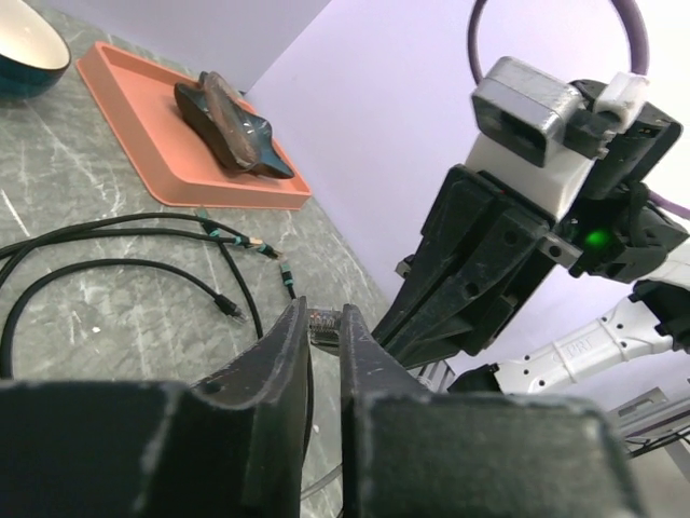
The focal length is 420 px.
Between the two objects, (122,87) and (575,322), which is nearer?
(122,87)

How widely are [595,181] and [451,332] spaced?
0.415 feet

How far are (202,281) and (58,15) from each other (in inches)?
16.62

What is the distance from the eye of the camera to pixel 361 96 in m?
0.869

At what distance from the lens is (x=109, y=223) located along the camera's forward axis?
1.279 ft

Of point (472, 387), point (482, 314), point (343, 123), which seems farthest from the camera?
point (343, 123)

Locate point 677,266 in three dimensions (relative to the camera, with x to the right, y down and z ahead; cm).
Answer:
(28.1, 0.3, 35.1)

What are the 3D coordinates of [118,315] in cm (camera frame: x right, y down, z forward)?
(-18.9, 4.5, 35.1)

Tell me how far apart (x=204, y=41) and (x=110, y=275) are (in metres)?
0.580

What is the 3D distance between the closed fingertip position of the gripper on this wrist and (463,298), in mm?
98

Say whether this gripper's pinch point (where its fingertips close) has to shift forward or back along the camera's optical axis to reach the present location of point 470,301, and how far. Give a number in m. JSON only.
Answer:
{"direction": "forward", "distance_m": 0.069}

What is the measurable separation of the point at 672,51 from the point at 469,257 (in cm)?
68.5

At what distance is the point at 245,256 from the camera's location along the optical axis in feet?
1.811

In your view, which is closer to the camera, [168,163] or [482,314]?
[482,314]

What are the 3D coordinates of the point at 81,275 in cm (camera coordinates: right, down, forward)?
(-21.7, 1.1, 34.6)

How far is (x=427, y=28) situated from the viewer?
80.5cm

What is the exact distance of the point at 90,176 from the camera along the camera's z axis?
421 millimetres

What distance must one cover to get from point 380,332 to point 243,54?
2.660 feet

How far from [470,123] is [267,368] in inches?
31.87

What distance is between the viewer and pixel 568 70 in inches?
28.59

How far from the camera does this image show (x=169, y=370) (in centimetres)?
35.8

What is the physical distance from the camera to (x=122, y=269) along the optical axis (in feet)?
1.262

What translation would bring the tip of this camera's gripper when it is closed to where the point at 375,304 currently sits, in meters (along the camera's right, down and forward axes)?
(0.066, 0.063, 0.645)

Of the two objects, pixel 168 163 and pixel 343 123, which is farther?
pixel 343 123

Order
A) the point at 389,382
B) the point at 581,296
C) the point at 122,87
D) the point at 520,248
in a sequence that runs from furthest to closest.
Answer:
the point at 581,296 > the point at 122,87 > the point at 520,248 > the point at 389,382

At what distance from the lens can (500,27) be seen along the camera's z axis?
2.484ft

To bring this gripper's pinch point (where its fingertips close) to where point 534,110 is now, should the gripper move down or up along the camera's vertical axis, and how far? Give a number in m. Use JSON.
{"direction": "up", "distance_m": 0.082}
